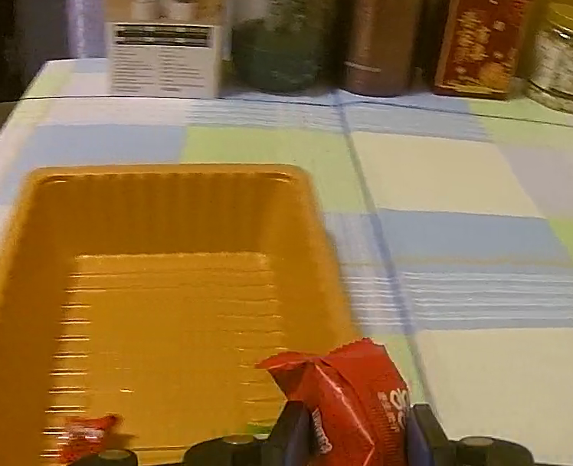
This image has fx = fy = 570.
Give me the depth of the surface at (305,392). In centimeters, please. Approximately 15.3 centimeters
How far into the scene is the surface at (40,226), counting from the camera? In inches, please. Approximately 15.1 inches
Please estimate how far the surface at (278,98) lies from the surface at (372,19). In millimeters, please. Approximately 149 millimeters
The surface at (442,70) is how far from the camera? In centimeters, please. Approximately 70.1 centimeters
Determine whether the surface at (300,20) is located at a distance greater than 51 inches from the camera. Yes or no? No
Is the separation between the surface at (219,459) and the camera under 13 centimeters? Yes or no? Yes
